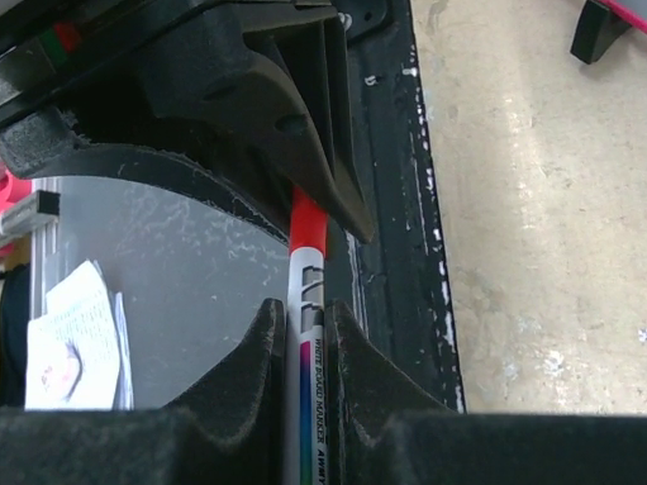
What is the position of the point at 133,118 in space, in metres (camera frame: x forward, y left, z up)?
(0.120, 0.042, 0.027)

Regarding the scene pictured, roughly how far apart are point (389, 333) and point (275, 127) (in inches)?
9.21

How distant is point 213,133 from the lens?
14.3 centimetres

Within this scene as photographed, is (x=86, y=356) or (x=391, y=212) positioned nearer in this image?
(x=391, y=212)

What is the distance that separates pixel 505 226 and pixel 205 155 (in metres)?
0.213

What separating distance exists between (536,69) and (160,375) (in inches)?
15.56

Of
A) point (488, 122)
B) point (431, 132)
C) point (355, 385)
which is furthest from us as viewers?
point (431, 132)

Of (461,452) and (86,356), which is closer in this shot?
(461,452)

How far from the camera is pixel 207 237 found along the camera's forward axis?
1.555 ft

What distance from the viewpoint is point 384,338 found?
34.8 centimetres

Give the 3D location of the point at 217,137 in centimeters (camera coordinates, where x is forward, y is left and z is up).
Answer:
(14.5, 2.8, 2.8)

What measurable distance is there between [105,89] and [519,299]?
24.9cm

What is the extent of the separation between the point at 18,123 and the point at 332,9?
0.326ft

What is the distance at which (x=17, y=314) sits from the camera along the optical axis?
83.9 cm

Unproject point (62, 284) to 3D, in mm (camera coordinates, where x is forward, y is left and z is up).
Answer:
(636, 306, -49)

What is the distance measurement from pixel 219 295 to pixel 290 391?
357mm

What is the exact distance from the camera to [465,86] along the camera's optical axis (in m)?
0.336

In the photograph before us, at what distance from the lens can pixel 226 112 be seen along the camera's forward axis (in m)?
0.119

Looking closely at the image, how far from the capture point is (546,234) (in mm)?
295

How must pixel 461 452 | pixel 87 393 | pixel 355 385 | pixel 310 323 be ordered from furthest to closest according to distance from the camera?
pixel 87 393, pixel 310 323, pixel 355 385, pixel 461 452

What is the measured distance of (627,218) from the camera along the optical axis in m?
0.270

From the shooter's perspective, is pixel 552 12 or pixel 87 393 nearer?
pixel 552 12

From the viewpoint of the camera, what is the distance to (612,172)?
0.908ft
